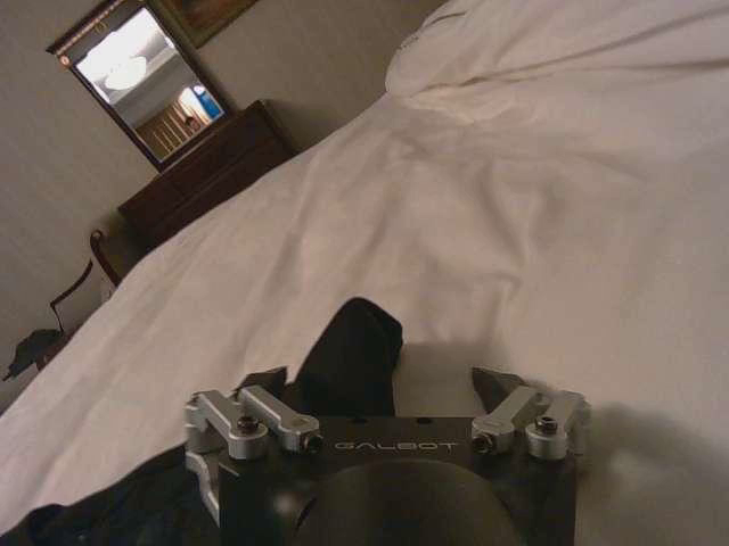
Prompt: Tell me the distance between the camera and pixel (74,297).
Response: Roughly 3.35 meters.

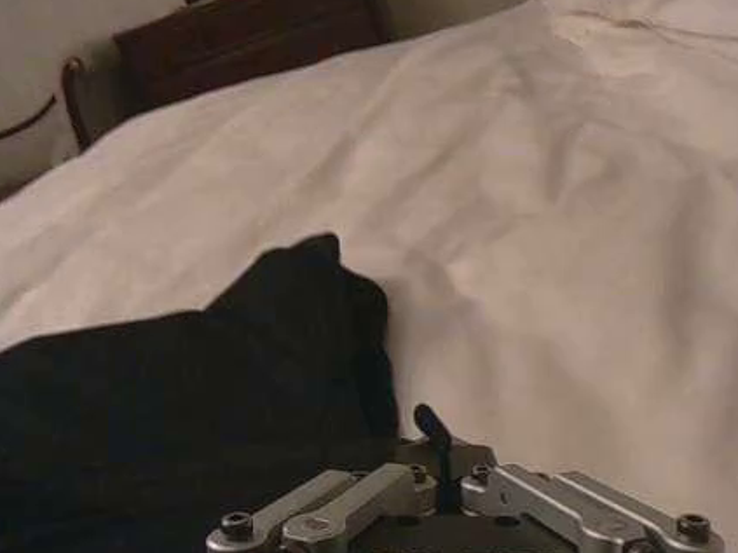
Prompt: Tell me the distance between the camera and pixel (382,262).
Response: Roughly 0.43 meters.

